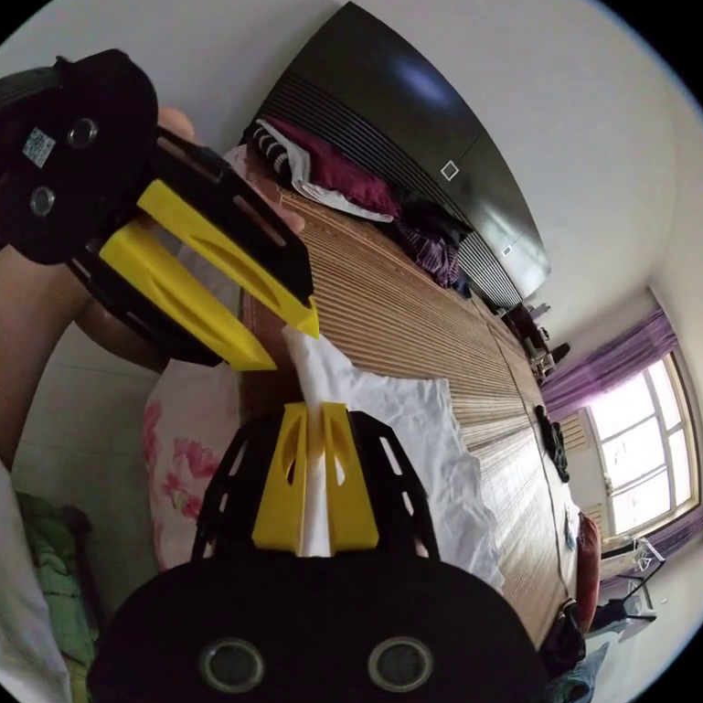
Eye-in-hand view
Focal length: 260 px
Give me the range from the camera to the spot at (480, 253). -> 189 centimetres, roughly.
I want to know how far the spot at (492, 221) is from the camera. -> The camera is 164 centimetres from the spot at (492, 221).
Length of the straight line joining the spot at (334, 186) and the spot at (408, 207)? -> The distance is about 60 centimetres.
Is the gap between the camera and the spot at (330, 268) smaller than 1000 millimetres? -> Yes.
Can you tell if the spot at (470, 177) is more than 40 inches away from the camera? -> Yes.
